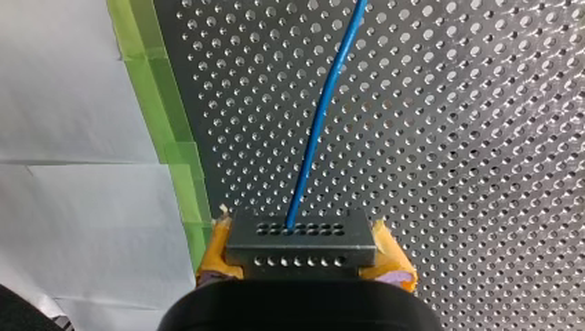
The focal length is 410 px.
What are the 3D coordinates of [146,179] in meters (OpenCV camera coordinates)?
(-0.179, 0.003, 0.504)

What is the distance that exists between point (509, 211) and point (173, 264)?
417 mm

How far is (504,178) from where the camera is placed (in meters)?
0.426

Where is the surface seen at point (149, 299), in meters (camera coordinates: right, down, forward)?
(-0.211, 0.180, 0.610)

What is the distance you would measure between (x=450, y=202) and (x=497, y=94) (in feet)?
0.394

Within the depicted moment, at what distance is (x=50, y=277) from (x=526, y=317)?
672 millimetres

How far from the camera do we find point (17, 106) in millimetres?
495

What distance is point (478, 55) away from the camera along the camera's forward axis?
1.234ft

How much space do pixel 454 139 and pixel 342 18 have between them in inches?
6.37

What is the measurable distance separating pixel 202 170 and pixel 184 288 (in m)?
0.196

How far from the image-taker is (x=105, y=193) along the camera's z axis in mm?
529

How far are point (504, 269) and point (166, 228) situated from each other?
0.409 m

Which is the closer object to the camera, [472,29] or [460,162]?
[472,29]

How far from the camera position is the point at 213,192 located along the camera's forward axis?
493 millimetres

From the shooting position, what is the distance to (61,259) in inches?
24.31

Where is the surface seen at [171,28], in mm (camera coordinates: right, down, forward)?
(-121, -147, 413)

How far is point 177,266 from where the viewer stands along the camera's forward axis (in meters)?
0.562

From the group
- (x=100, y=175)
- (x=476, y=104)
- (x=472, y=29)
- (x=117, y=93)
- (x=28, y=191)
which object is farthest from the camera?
(x=28, y=191)

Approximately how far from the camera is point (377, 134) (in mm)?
429

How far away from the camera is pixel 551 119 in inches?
15.38

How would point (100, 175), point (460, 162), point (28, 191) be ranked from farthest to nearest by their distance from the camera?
point (28, 191) > point (100, 175) > point (460, 162)

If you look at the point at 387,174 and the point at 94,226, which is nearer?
the point at 387,174

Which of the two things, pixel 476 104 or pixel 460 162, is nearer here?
pixel 476 104
